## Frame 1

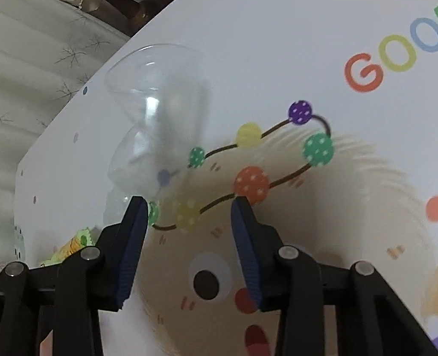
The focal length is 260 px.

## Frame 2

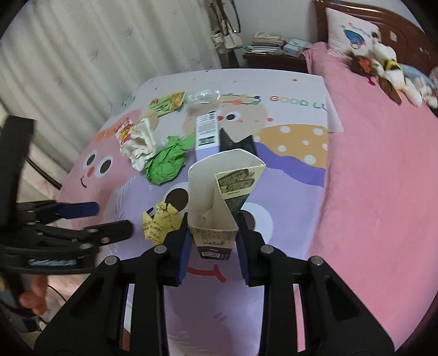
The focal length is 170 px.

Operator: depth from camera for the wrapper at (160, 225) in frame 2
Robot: 18.5 cm.
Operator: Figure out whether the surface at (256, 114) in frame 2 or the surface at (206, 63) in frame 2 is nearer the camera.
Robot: The surface at (256, 114) in frame 2.
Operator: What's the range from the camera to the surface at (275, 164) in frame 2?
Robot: 22.8 cm.
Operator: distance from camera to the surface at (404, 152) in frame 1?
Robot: 8.9 cm.
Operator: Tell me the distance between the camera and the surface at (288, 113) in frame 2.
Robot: 27.6 cm.
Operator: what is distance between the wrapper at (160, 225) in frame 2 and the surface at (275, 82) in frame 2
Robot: 38.2 cm.
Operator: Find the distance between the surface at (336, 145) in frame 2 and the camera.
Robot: 35.6 cm.
